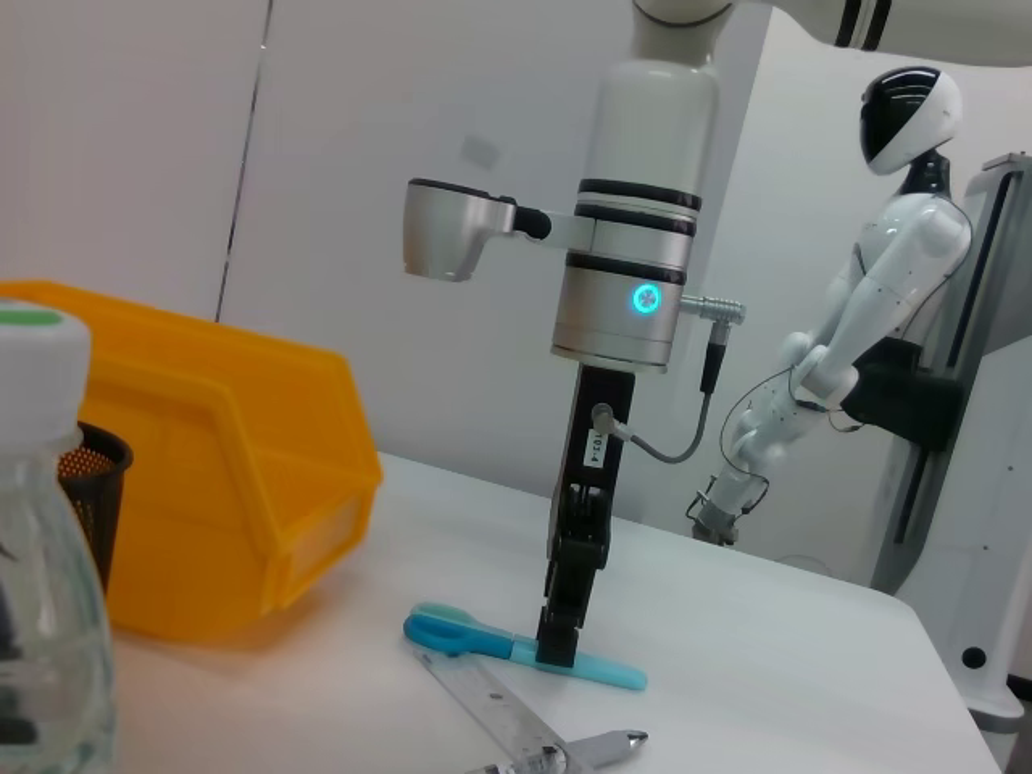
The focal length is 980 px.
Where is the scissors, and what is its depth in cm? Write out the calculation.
Pixel: (458, 632)
Edges: (406, 618), (644, 690)
Size in the image = √((644 - 406)² + (690 - 618)²) = 249 px
Physical size ≈ 12.3 cm
Depth = focal length × physical size / size in the image = 980 × 12.3 / 249 = 48.4 cm
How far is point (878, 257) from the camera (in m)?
1.853
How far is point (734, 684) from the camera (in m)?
0.519
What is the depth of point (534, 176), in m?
0.787
